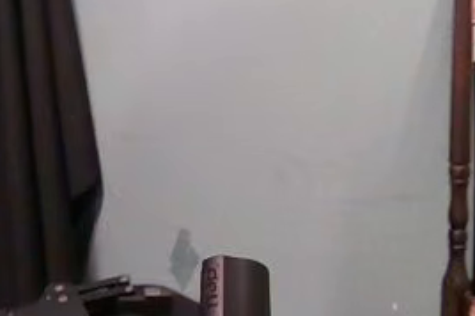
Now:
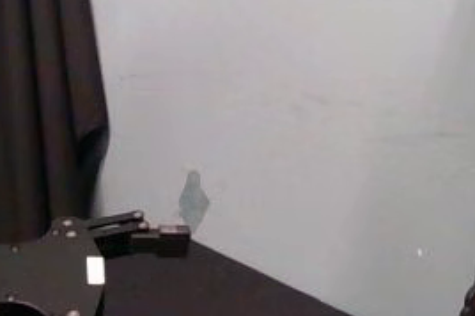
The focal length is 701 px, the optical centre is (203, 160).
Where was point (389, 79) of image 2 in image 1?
[360, 144]
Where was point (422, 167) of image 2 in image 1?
[393, 227]
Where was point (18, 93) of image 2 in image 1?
[15, 155]
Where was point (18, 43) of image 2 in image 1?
[15, 108]
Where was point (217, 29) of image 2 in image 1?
[202, 95]
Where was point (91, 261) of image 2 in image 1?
out of view
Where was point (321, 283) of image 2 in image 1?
out of view
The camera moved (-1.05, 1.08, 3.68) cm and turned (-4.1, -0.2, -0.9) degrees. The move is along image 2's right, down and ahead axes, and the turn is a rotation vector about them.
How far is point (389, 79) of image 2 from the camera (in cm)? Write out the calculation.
Same point in image 1: (360, 144)
Lens distortion: small
Corrected for the turn = (360, 144) rotated by (4.1, 0.2, 0.9) degrees = (364, 96)
Shift in x = 364 - 389 = -25 px
Pixels from centre = 364 - 203 = 161 px
Depth = (focal length · move right - pixels from centre · move ahead) / shift = (701 · (-1.05) - 161 · 3.68) / (-25) = (-736.05 - 592.48) / (-25) = -1328.53 / (-25) = 53.1 cm
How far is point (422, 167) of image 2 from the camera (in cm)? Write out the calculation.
Same point in image 1: (393, 227)
Lens distortion: small
Corrected for the turn = (393, 227) rotated by (4.1, 0.2, 0.9) degrees = (394, 180)
Shift in x = 394 - 422 = -28 px
Pixels from centre = 394 - 203 = 191 px
Depth = (focal length · move right - pixels from centre · move ahead) / shift = (701 · (-1.05) - 191 · 3.68) / (-28) = (-736.05 - 702.88) / (-28) = -1438.93 / (-28) = 51.4 cm
